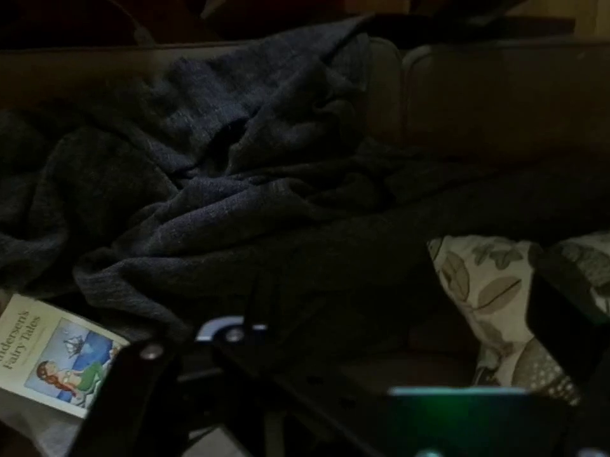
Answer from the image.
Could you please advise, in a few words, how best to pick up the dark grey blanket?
Pinch a raised fold and lift.
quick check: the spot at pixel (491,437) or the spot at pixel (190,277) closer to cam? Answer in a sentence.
In this photo, of the spot at pixel (491,437) and the spot at pixel (190,277), the one closer to the camera is the spot at pixel (491,437).
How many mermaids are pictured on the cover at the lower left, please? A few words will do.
Just one mermaid.
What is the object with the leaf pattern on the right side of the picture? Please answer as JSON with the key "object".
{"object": "cushion"}
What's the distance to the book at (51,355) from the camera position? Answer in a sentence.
The book at (51,355) sits 67.1 centimeters from the camera.
